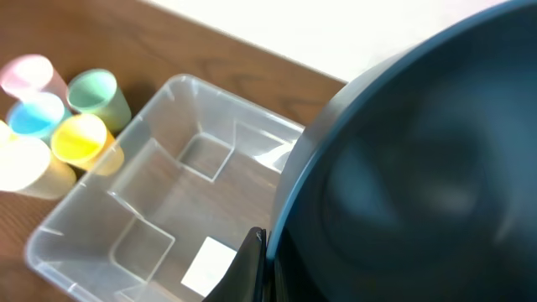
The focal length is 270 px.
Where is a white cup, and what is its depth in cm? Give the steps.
Position in the image: (36, 176)
Edge pixels: (38, 139), (38, 196)
Span in pixels = 196 - 139 = 57 px
Actual span ≈ 8.2 cm
Depth = focal length * actual span / span in pixels = 270 * 8.2 / 57 = 38.8 cm
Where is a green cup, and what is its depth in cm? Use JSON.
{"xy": [96, 97], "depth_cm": 45.5}
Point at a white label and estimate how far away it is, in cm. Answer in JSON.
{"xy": [215, 256], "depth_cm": 39.7}
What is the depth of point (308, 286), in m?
0.060
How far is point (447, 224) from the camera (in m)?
0.150
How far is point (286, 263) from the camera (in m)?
0.068
